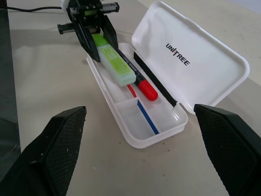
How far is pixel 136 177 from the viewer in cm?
17.6

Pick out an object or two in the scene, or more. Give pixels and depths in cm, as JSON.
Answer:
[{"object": "red marker", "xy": [139, 82], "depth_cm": 24.9}]

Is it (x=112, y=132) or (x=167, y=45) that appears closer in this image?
(x=112, y=132)

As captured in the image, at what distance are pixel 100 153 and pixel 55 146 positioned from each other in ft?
0.449

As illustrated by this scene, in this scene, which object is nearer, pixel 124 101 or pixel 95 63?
pixel 124 101

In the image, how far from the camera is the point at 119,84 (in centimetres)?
21.9

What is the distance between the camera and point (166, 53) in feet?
0.847

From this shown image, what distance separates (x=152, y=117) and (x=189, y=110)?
51 millimetres

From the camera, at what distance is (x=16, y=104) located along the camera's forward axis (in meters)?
0.224

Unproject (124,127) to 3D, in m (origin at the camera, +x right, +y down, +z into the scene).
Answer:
(-0.005, 0.037, 0.198)

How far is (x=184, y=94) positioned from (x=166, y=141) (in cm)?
7.5

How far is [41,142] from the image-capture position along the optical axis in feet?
0.203

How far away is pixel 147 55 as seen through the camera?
0.286 meters

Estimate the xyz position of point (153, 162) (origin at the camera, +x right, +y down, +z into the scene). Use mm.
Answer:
(29, 76, 188)

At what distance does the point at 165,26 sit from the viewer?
0.850 ft

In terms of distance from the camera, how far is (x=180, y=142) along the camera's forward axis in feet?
0.682

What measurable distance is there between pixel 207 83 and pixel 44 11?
0.420 meters

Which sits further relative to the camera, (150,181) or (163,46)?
(163,46)
